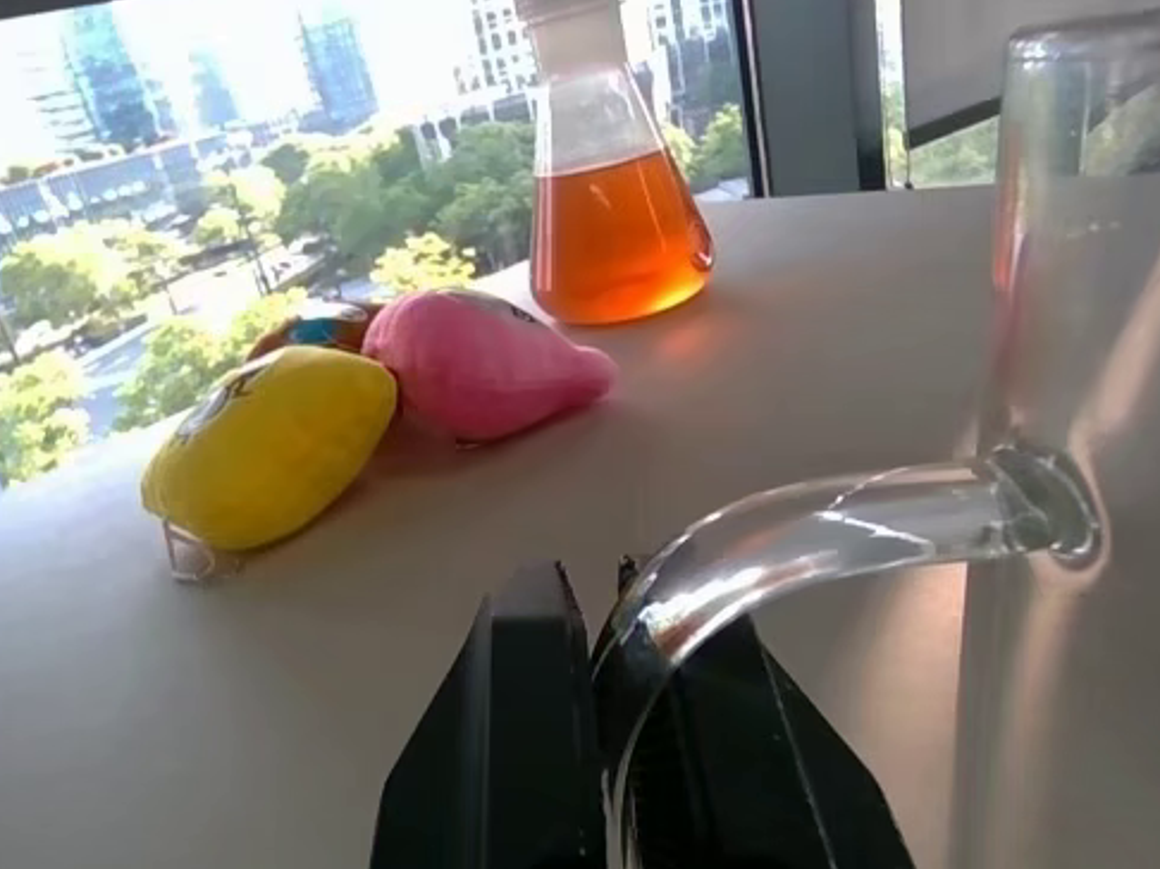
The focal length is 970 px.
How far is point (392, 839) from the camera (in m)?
0.07
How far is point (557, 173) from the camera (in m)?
0.44
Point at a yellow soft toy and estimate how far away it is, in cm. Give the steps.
Location: (290, 426)
Edges: (187, 531), (359, 358)
Size in the image = √((359 − 187)² + (531 − 358)²) = 244 px
Real size ≈ 8.5 cm
Distance = focal length × real size / size in the image = 970 × 8.5 / 244 = 33.8 cm
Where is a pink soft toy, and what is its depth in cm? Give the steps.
Location: (480, 366)
Edges: (379, 315), (560, 411)
Size in the image = √((560 − 379)² + (411 − 315)²) = 205 px
Real size ≈ 7.9 cm
Distance = focal length × real size / size in the image = 970 × 7.9 / 205 = 37.4 cm
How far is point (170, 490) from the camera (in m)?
0.33
